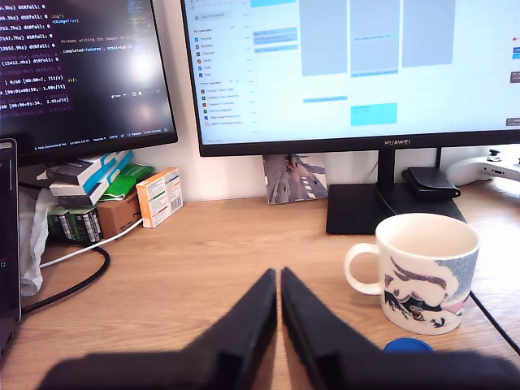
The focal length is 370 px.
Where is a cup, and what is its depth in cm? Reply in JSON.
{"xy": [422, 273], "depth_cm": 29.7}
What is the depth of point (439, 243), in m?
0.352
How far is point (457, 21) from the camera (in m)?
0.423
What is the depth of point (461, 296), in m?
0.307
